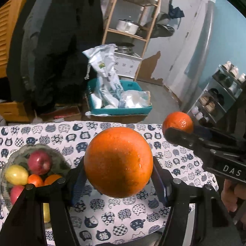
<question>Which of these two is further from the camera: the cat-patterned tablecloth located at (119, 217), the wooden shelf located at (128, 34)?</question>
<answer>The wooden shelf is the farther one.</answer>
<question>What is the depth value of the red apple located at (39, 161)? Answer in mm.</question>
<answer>Roughly 235 mm.</answer>
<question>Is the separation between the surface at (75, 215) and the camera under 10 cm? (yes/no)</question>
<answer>no</answer>
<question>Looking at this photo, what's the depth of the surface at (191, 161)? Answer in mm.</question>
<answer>468 mm, roughly.</answer>
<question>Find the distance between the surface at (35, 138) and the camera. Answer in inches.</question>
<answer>I'd estimate 12.3 in.</answer>
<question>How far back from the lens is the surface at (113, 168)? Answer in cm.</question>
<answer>7.5 cm or so.</answer>
